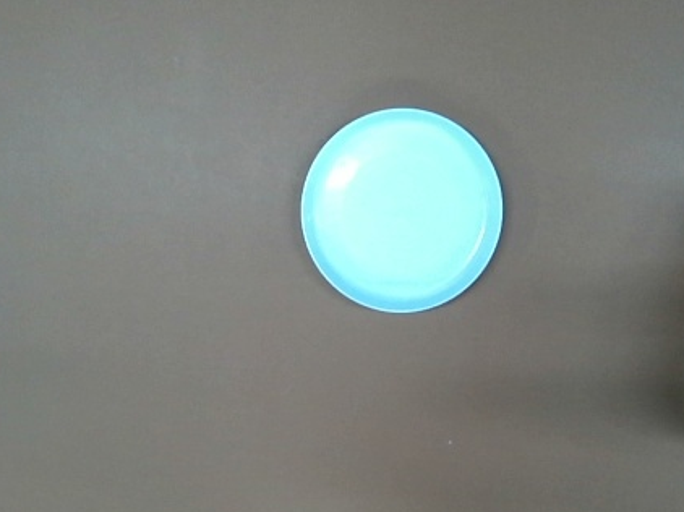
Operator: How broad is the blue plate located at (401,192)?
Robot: I'd put it at 184 millimeters.
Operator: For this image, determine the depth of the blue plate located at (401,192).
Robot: I'd say 583 millimeters.
